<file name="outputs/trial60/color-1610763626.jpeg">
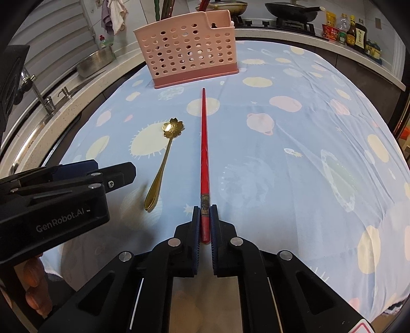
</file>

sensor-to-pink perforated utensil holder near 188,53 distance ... 239 millimeters.
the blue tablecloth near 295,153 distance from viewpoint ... 144 millimeters.
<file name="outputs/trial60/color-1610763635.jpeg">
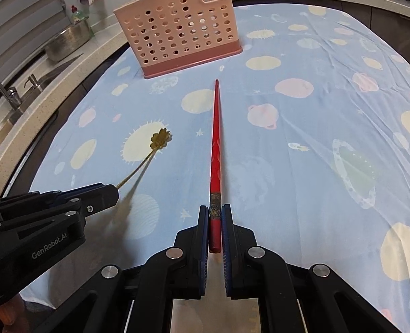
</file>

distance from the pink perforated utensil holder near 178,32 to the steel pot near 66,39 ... 716 millimeters.
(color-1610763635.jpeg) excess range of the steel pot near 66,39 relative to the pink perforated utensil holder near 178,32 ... 333 millimeters.
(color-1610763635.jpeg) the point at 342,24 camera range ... 332 millimeters.
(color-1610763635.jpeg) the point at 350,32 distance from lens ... 300 millimeters.
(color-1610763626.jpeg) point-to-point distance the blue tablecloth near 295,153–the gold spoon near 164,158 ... 140 millimeters.
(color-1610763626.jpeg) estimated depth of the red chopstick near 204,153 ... 159 millimeters.
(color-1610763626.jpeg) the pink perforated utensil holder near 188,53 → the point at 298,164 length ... 270 millimeters.
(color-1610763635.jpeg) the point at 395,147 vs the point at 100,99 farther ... The point at 100,99.
